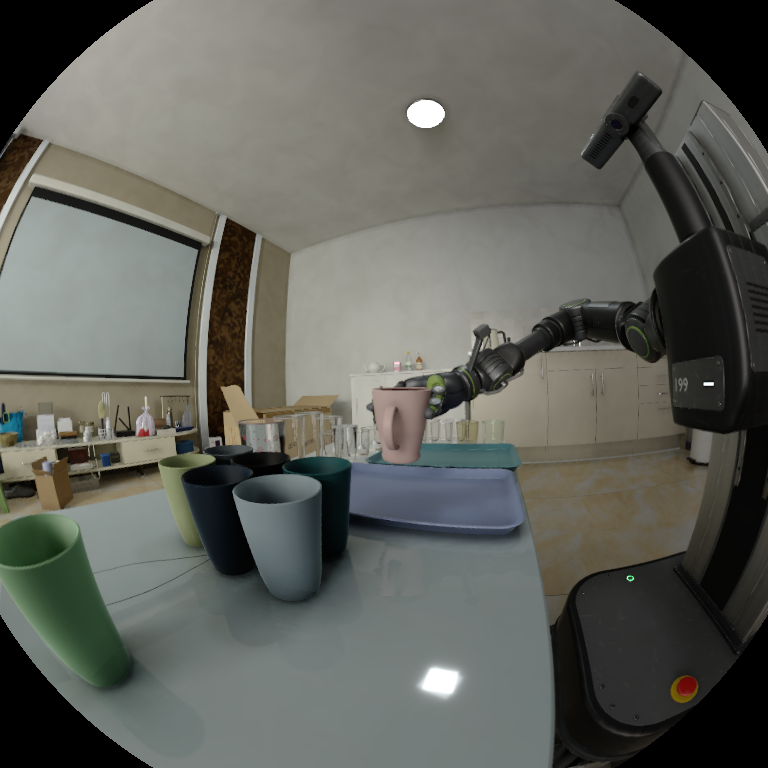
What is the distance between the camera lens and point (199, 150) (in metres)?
1.288

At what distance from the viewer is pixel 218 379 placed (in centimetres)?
246.0

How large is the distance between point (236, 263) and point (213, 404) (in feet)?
5.365

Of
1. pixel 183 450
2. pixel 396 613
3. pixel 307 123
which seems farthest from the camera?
pixel 183 450

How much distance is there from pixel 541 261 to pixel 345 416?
2803 mm

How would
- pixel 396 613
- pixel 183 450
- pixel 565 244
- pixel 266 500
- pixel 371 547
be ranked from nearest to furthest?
pixel 396 613, pixel 266 500, pixel 371 547, pixel 183 450, pixel 565 244

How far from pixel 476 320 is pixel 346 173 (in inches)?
77.31

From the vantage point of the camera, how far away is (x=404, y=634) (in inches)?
5.19

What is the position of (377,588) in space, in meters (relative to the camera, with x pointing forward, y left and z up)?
(0.189, 0.006, -0.178)

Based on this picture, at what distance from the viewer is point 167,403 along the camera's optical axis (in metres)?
1.892

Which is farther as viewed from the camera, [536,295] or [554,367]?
[536,295]

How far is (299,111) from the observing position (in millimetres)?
1199

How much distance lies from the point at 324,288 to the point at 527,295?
2.419 meters

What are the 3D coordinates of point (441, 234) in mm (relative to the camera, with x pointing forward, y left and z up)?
(2705, -655, 1702)

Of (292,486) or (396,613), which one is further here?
(292,486)

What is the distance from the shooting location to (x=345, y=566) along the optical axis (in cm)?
22.3

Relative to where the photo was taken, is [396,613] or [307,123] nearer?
[396,613]

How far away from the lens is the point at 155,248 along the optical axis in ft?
5.255

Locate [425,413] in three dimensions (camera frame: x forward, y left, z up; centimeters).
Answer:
(35.9, -5.6, -4.0)

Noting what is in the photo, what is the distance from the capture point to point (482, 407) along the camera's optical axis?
78.85 inches

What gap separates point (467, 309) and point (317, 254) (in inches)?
85.30

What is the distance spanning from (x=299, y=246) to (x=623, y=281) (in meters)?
4.105

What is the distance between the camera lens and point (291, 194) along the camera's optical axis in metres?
2.231
